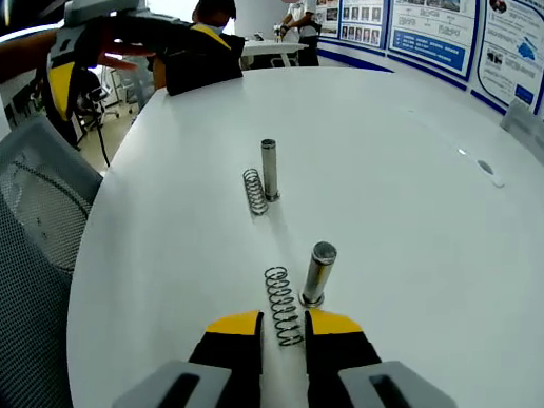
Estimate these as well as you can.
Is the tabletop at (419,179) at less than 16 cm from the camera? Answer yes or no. No
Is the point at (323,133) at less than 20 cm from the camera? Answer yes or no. No
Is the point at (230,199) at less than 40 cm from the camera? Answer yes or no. Yes
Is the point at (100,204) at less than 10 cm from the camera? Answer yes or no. No
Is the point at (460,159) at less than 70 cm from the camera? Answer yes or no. Yes
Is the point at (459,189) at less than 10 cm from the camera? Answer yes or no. No
